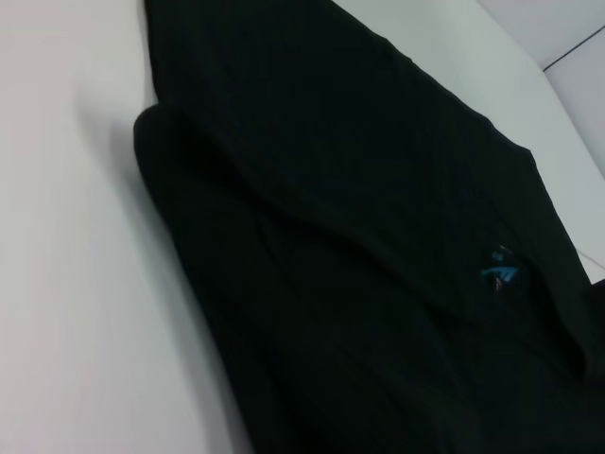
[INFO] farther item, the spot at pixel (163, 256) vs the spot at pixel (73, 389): spot at pixel (163, 256)
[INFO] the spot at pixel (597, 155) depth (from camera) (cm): 101.2
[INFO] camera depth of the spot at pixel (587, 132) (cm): 103.7
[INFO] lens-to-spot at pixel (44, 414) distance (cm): 15.0
